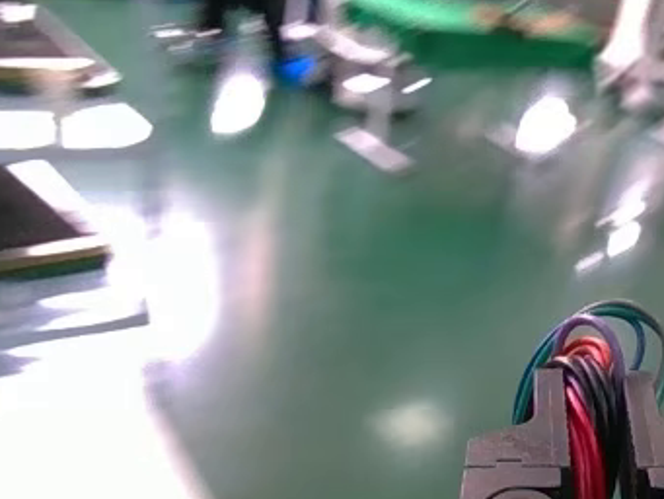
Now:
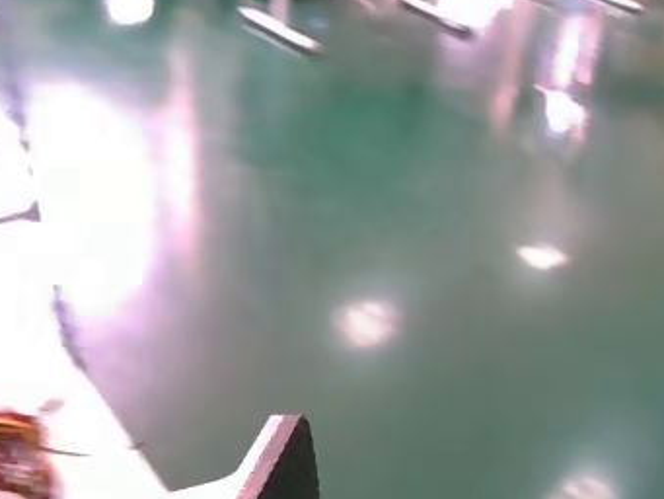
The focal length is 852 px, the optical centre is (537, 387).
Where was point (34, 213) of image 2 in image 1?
[143, 317]
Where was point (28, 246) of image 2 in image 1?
[135, 350]
